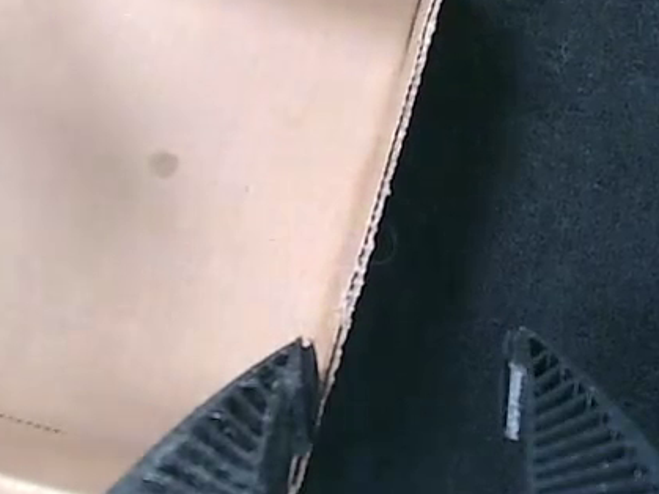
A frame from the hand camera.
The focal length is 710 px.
In the real scene, point (235, 312) and point (103, 32) are separated by 8cm, point to point.
Between point (68, 43) and point (235, 312), the object deeper in the scene is point (68, 43).
The direct distance between point (522, 51) and point (202, 210) works out to 10cm.
distance from point (165, 298) to point (68, 43) is roughly 7cm
The range from the camera to point (202, 210) is 17cm.
Along the camera's viewing axis, point (165, 298) is 16cm out.
